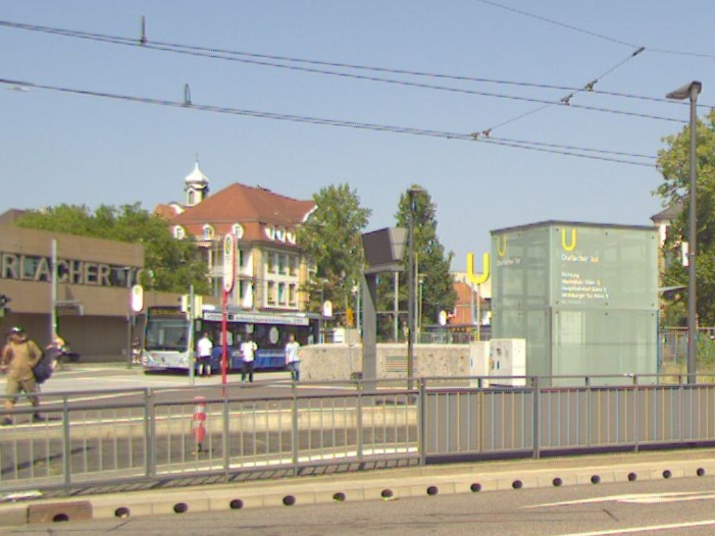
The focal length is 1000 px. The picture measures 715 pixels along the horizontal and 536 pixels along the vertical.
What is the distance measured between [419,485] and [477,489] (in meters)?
0.70

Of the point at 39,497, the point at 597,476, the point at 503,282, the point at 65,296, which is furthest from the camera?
the point at 65,296

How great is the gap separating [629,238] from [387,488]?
1638 cm

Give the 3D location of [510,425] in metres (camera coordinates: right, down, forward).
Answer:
(1.78, 1.76, 11.53)

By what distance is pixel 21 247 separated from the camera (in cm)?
6212

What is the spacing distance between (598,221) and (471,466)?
14787 mm

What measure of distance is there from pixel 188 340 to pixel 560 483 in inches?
1093

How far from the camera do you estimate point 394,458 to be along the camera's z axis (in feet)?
36.6

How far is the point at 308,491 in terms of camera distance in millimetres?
10110

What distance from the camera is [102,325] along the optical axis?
70.3 m

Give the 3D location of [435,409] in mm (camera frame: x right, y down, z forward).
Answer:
(879, 1523, 11229)

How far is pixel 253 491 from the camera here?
32.5 ft

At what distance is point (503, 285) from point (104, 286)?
46799 mm

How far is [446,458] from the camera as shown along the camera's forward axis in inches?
437

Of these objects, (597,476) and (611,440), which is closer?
(597,476)

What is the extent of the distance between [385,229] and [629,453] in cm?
974

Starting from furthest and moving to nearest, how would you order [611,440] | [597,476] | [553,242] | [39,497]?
[553,242] > [611,440] > [597,476] > [39,497]

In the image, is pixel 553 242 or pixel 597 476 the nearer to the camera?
pixel 597 476

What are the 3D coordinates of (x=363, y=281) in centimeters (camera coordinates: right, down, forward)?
(21, 30, 2219)

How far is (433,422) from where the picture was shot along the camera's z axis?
11.3 m

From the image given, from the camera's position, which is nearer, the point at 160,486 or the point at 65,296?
the point at 160,486

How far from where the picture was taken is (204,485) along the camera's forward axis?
10031 millimetres

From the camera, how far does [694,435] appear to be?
1271 centimetres
